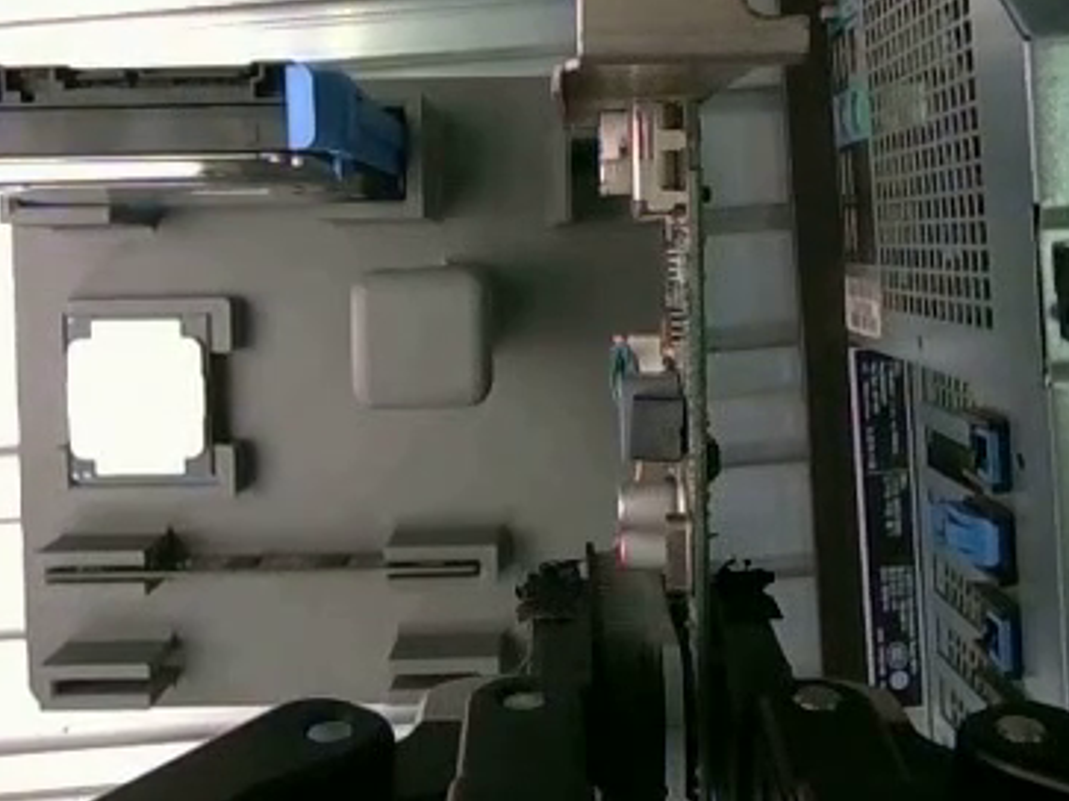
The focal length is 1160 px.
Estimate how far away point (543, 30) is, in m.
0.385
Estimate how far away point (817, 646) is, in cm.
38.7
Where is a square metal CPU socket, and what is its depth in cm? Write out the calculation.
Position in the image: (136, 354)
Endpoints: (151, 301), (151, 493)
Span in pixels = 493 - 301 = 192 px
Physical span: about 6.1 cm
Depth = focal length * physical span / span in pixels = 1160 * 6.1 / 192 = 36.9 cm
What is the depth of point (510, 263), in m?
0.384
